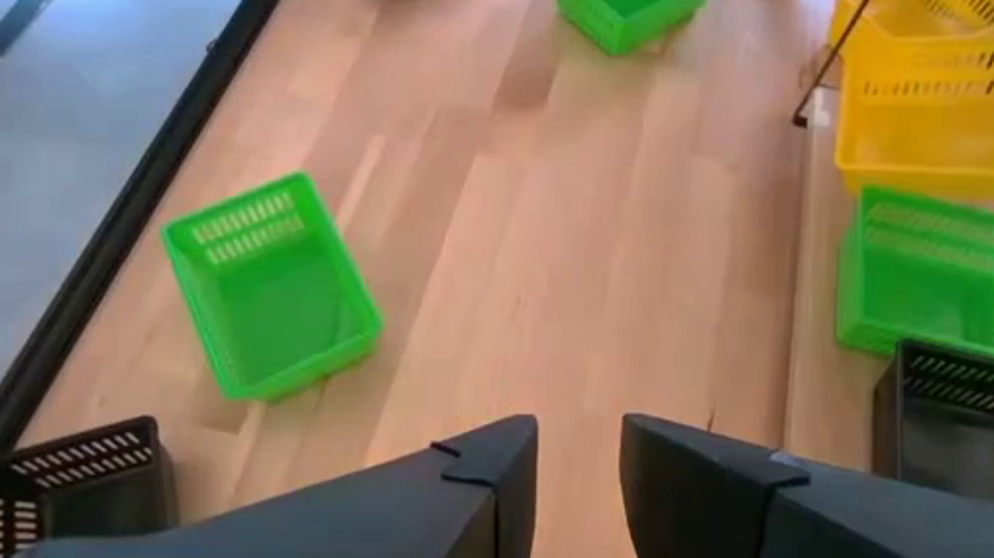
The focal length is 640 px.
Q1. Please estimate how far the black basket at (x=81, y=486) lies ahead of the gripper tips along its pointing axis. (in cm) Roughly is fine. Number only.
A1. 27

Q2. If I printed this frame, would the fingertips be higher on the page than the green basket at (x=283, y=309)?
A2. no

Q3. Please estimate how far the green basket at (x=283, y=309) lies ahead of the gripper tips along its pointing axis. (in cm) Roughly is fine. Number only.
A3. 37

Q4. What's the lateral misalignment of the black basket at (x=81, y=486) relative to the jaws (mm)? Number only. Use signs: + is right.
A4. -309

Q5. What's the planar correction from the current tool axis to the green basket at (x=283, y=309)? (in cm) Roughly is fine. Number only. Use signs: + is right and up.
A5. [-20, -9]

